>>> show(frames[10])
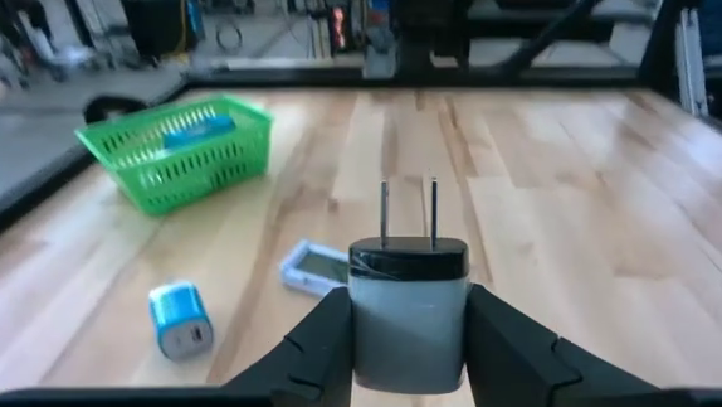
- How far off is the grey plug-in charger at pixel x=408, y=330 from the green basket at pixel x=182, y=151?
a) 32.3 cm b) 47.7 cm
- a
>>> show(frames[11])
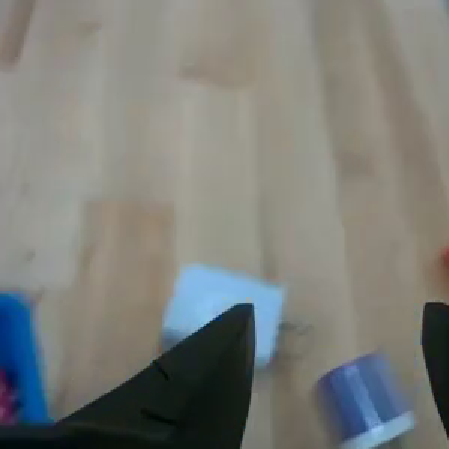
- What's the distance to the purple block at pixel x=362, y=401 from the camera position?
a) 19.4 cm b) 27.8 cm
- a
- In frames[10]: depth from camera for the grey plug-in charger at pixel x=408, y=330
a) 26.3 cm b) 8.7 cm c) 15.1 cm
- b
